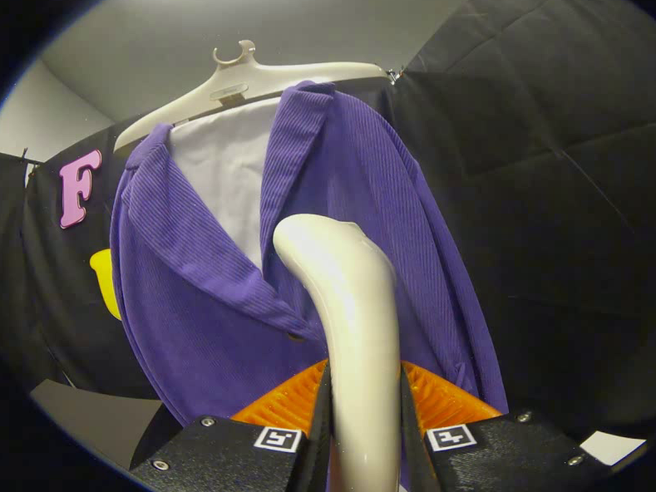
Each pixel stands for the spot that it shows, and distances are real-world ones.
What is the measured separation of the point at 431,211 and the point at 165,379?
0.994ft

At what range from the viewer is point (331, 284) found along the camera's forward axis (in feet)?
0.406

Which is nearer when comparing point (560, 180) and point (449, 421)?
point (449, 421)

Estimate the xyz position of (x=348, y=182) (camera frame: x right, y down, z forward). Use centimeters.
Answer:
(1.5, -5.7, 20.6)

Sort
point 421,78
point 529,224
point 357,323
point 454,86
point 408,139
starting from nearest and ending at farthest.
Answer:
point 357,323 → point 529,224 → point 454,86 → point 421,78 → point 408,139

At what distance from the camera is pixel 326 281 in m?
0.126

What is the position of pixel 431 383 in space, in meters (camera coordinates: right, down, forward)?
(0.043, 0.069, 0.098)

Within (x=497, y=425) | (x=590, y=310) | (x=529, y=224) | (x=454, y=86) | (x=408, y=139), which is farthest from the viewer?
(x=408, y=139)

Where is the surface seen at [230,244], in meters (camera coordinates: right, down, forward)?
(-0.072, -0.001, 0.194)

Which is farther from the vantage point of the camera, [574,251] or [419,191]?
[574,251]

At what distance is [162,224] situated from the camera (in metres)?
0.187

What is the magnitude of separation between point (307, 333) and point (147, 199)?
178 millimetres

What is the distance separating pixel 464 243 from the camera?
2.539 ft

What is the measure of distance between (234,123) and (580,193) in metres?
0.595

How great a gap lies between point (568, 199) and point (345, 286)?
55.8 centimetres

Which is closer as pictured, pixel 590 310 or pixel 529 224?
pixel 590 310

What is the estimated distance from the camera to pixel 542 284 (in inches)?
18.96

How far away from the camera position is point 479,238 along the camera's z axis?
27.67 inches

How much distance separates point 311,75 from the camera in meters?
0.253

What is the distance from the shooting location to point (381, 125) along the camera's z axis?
0.658 feet

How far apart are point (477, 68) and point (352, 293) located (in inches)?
32.31

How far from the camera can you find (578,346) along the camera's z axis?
14.49 inches

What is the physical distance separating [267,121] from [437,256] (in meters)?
0.203
